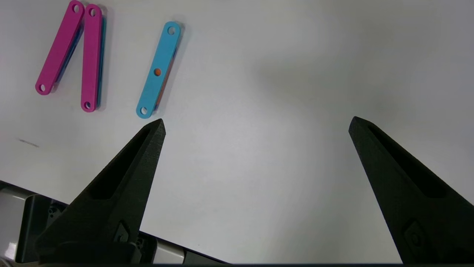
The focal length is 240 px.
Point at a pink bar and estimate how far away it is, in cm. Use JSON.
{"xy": [69, 25], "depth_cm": 29.1}
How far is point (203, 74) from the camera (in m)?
0.292
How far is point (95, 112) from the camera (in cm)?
32.2
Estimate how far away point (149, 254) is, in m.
0.422
